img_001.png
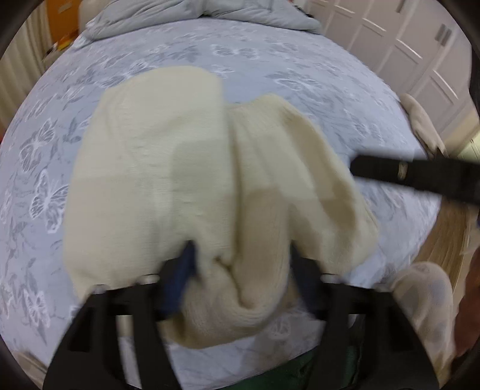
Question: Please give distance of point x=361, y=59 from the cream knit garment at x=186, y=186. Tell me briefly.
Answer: Roughly 202.2 cm.

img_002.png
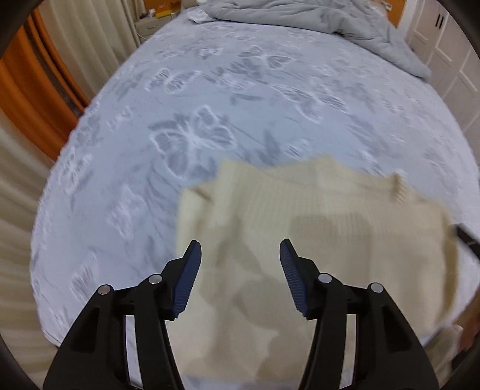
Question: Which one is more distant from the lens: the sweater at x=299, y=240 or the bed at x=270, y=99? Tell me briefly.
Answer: The bed is more distant.

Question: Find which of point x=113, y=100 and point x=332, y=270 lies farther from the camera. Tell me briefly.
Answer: The more distant is point x=113, y=100.

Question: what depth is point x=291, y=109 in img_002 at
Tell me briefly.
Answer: Maybe 30.1 cm.

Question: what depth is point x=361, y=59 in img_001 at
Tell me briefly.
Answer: Looks like 110.0 cm.

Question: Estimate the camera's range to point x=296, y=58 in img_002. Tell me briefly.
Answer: It's about 39.6 cm away.

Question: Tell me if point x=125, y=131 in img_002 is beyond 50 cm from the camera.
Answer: No.

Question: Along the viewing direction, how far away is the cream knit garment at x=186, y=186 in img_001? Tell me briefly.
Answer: That's 12.7 cm.

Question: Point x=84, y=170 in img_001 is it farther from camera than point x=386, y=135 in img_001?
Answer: No.

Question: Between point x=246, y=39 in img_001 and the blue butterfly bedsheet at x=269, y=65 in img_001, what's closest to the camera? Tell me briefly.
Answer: Pretty sure it's the blue butterfly bedsheet at x=269, y=65 in img_001.

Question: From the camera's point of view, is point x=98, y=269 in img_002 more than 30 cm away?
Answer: No.

